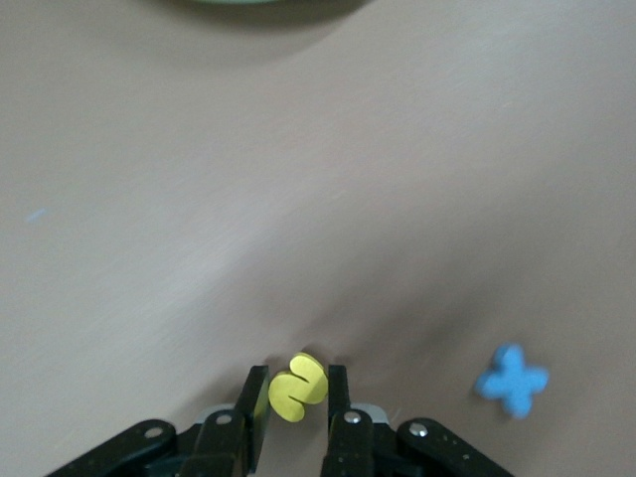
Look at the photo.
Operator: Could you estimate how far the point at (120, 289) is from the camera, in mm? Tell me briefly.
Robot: Measured from the camera, the point at (120, 289) is 168 millimetres away.
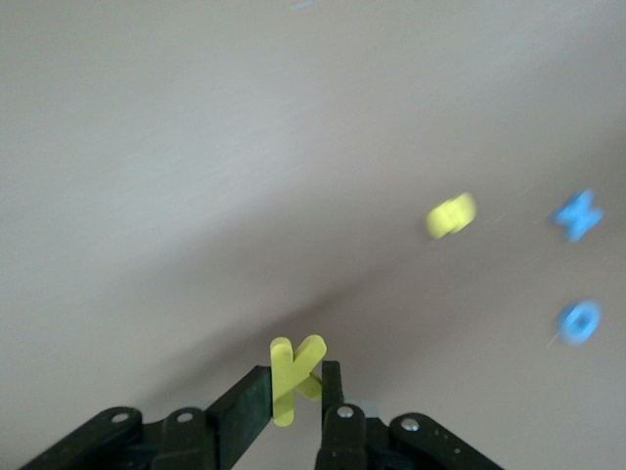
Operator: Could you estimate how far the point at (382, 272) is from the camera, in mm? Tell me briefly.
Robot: Measured from the camera, the point at (382, 272) is 242 millimetres away.
